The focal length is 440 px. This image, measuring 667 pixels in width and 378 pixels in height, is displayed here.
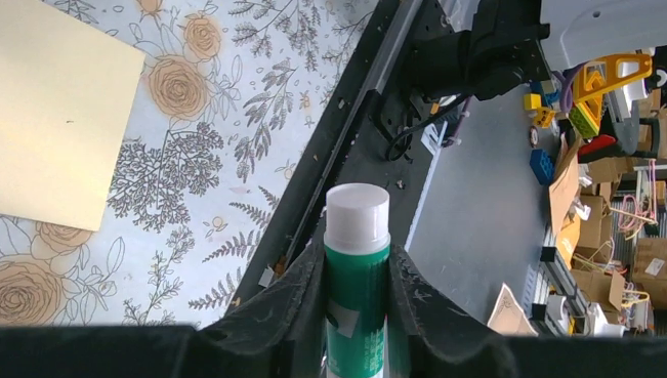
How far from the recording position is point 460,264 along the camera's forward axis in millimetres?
545

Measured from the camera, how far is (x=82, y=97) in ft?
0.812

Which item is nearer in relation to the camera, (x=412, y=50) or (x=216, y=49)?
(x=216, y=49)

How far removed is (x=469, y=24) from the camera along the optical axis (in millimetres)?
595

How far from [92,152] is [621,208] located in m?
4.095

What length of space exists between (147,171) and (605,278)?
3264mm

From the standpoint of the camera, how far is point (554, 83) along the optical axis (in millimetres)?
749

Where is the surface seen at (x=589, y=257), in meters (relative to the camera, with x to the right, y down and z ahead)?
(1.868, 0.500, 3.069)

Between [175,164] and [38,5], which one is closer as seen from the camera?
[38,5]

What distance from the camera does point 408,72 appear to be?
463 mm

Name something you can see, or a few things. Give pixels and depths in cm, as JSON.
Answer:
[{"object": "green plastic glue stick", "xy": [356, 302], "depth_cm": 12.8}]

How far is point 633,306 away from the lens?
2932mm

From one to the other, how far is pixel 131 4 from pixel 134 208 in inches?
4.80

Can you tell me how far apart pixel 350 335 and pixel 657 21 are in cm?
34.5

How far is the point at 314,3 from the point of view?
384mm

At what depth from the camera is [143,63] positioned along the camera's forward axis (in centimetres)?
27.5

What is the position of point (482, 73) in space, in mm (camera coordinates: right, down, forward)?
(138, -107, 402)

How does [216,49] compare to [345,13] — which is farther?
[345,13]
